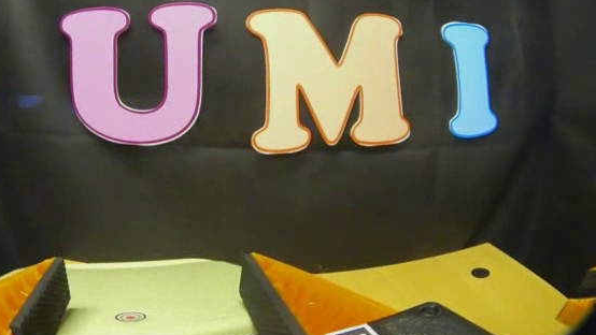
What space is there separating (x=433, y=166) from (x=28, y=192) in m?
0.904

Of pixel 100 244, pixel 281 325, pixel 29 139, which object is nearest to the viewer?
pixel 281 325

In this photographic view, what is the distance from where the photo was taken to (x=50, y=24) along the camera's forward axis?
0.473m

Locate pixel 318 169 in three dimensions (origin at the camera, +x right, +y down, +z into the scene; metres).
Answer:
(0.043, 0.005, 0.700)

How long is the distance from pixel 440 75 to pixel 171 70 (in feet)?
1.947

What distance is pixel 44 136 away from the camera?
21.00 inches

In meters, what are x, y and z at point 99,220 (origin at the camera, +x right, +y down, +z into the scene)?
(-0.392, 0.140, 0.616)

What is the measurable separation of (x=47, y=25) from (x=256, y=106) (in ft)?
1.493

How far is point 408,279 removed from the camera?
0.732 meters

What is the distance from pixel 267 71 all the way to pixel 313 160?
0.711 ft

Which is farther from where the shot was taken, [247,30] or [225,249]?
[225,249]

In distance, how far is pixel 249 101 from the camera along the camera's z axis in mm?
622

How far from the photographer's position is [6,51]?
456 millimetres

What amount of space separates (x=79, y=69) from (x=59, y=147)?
18.6cm

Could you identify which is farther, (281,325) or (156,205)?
(156,205)

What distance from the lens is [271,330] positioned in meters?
0.109

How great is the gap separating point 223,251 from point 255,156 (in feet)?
0.801

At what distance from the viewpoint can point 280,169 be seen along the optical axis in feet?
2.220

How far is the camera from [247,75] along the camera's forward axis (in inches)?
23.94

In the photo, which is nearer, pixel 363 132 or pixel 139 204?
pixel 139 204

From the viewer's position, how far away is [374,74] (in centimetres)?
67.7

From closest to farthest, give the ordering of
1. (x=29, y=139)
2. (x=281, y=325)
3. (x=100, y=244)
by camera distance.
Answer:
(x=281, y=325) < (x=29, y=139) < (x=100, y=244)

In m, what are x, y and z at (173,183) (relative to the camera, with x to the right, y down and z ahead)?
(-0.235, 0.037, 0.629)
